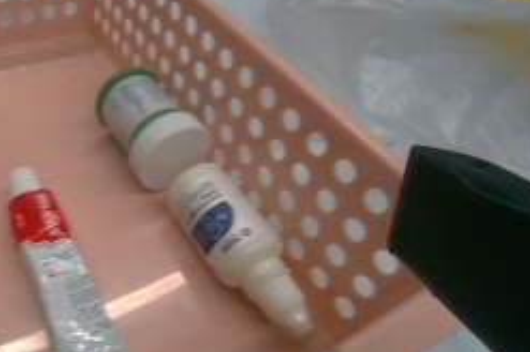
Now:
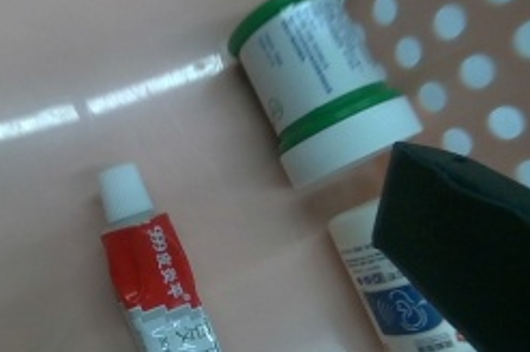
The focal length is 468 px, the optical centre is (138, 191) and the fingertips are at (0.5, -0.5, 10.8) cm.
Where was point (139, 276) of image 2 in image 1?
[29, 223]
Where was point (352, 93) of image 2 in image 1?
[157, 112]
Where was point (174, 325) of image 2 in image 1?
[52, 250]
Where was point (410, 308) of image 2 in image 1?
[213, 224]
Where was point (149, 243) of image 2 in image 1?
[36, 203]
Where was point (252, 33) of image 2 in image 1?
[104, 98]
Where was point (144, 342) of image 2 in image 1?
[30, 262]
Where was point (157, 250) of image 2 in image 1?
[42, 207]
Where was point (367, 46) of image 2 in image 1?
[169, 95]
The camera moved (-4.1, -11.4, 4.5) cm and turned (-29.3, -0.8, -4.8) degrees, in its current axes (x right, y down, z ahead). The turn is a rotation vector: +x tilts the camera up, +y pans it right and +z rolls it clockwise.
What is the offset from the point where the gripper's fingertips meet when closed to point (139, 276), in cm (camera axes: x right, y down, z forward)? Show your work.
Same point in image 1: (29, 223)
Lens distortion: small
Corrected for the turn = (29, 223) rotated by (29.3, 0.8, 4.8) degrees = (33, -41)
Disparity in y = -41 - 276 = -317 px
Pixels from centre = -41 - 191 = -232 px
Depth = (focal length · move down - pixels from centre · move ahead) / disparity = (468 · (-11.4) - (-232) · 4.5) / (-317) = (-5335.2 - (-1044)) / (-317) = -4291.2 / (-317) = 13.5 cm
Right of the camera = (x - centre x) · depth / focal length = (139 - 138) · 13.5 / 468 = 0.0 cm
Down from the camera = (y - centre y) · depth / focal length = (276 - 191) · 13.5 / 468 = 2.5 cm
Offset = (right, down, depth) - fingertips = (0.0, 2.5, 13.5) - (0.5, -0.5, 10.8) = (-0.5, 3.0, 2.7) cm
Would the fingertips close on that exact spot? no
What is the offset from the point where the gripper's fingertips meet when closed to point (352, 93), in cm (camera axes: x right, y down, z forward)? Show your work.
Same point in image 1: (157, 112)
Lens distortion: small
Corrected for the turn = (157, 112) rotated by (29.3, 0.8, 4.8) degrees = (190, -183)
Disparity in y = -183 - 93 = -276 px
Pixels from centre = -183 - 191 = -374 px
Depth = (focal length · move down - pixels from centre · move ahead) / disparity = (468 · (-11.4) - (-374) · 4.5) / (-276) = (-5335.2 - (-1683)) / (-276) = -3652.2 / (-276) = 13.2 cm
Right of the camera = (x - centre x) · depth / focal length = (352 - 138) · 13.2 / 468 = 6.0 cm
Down from the camera = (y - centre y) · depth / focal length = (93 - 191) · 13.2 / 468 = -2.8 cm
Offset = (right, down, depth) - fingertips = (6.0, -2.8, 13.2) - (0.5, -0.5, 10.8) = (5.5, -2.3, 2.4) cm
Would the fingertips close on that exact spot? no
